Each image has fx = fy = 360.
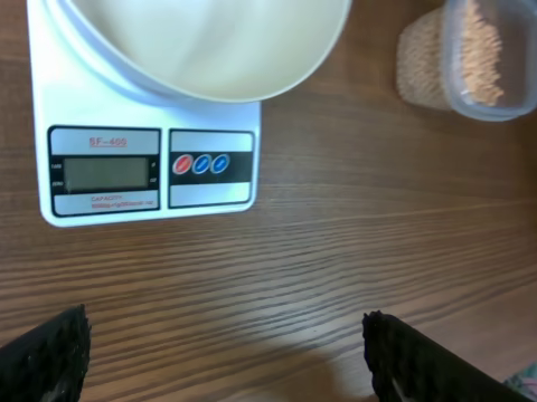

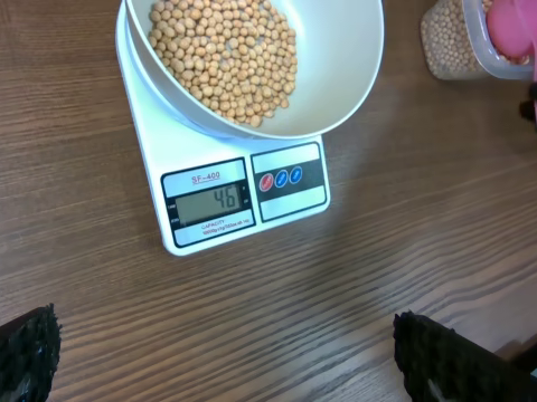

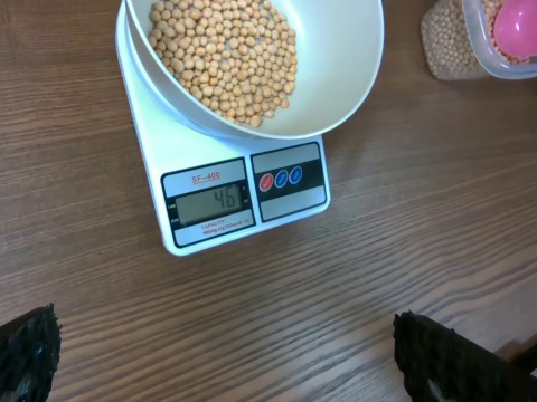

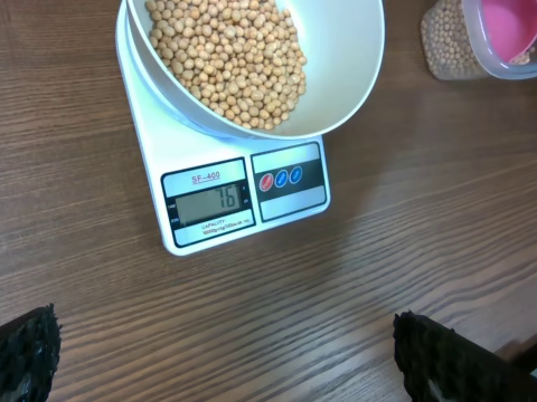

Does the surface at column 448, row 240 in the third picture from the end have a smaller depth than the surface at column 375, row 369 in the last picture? No
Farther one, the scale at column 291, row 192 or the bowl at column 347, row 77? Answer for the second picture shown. scale
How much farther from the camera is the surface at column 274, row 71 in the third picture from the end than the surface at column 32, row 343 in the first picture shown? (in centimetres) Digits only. 20.4
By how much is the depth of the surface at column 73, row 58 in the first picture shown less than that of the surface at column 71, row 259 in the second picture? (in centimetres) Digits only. 3.6
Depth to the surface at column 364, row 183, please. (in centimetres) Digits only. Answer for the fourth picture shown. 36.1
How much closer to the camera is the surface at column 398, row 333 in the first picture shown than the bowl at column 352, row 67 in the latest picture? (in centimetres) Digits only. 16.4
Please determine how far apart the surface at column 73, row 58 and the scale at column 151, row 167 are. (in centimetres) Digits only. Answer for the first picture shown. 7.9
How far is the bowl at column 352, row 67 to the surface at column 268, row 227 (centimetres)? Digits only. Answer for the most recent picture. 13.3
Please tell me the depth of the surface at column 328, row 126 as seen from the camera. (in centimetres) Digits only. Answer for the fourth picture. 22.3
